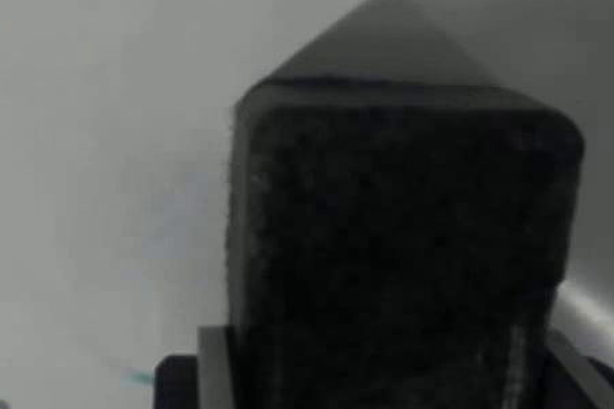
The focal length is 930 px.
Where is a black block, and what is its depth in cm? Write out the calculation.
Position in the image: (404, 249)
Opposite edges: (231, 303), (540, 347)
Apparent size = √((540 - 231)² + (347 - 303)²) = 312 px
Real size ≈ 4.8 cm
Depth = focal length · real size / apparent size = 930 · 4.8 / 312 = 14.3 cm
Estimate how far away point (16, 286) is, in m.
0.165
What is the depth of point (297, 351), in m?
0.141
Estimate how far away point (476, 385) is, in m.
0.144
